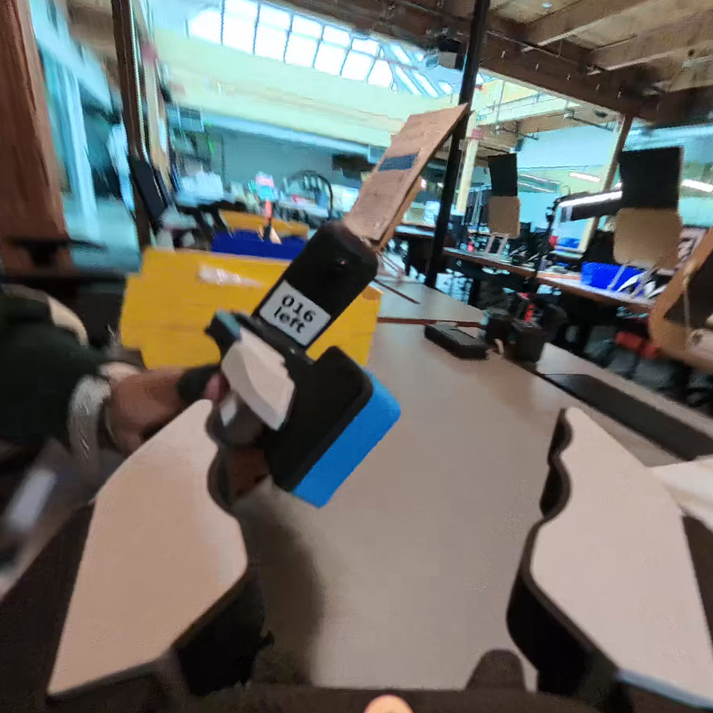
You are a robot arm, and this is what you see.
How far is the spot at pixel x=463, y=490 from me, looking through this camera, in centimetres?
34 centimetres.
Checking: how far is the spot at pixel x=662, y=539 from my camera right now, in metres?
0.07 metres.
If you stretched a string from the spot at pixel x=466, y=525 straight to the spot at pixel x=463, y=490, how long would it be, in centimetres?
5 centimetres.
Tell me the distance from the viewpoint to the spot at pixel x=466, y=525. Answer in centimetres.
30 centimetres.
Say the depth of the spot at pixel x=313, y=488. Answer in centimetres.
16 centimetres.
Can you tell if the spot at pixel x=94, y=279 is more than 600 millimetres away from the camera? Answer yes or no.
Yes.
